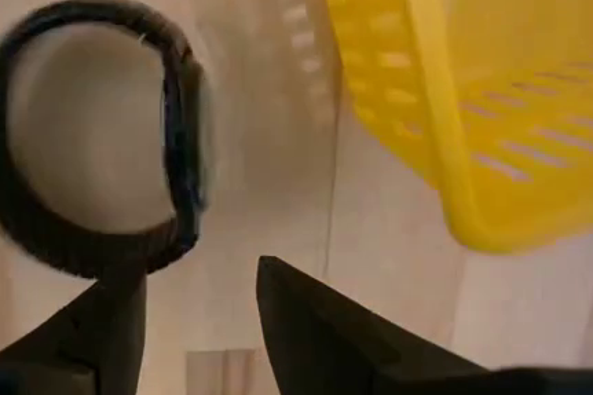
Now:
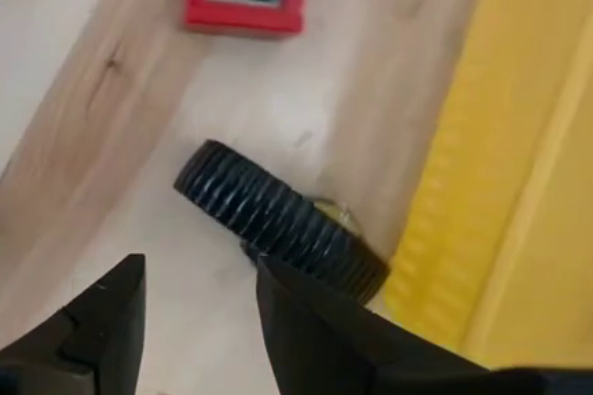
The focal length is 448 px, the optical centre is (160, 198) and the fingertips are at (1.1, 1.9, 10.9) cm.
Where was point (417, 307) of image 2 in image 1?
[387, 123]
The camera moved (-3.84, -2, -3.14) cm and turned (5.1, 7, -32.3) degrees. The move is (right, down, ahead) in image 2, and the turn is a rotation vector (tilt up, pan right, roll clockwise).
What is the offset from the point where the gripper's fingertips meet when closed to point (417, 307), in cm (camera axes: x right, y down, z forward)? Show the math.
Match in image 1: (387, 123)
Lens distortion: small
With the camera's turn undone = (387, 123) rotated by (-5.1, -7, 32.3) degrees = (319, 275)
Shift in x = 319 - 417 = -98 px
Pixels from centre = 319 - 160 = 159 px
Depth = (focal length * move right - pixels from centre * move ahead) / shift = (448 * (-3.84) - 159 * (-3.14)) / (-98) = (-1720.32 - (-499.26)) / (-98) = -1221.06 / (-98) = 12.5 cm
Right of the camera = (x - centre x) * depth / focal length = (417 - 160) * 12.5 / 448 = 7.2 cm
Down from the camera = (y - centre y) * depth / focal length = (307 - 198) * 12.5 / 448 = 3.0 cm
From the fingertips = (right, down, depth) - fingertips = (7.2, 3.0, 12.5) - (1.1, 1.9, 10.9) = (6.1, 1.1, 1.6) cm
Between the fingers? no
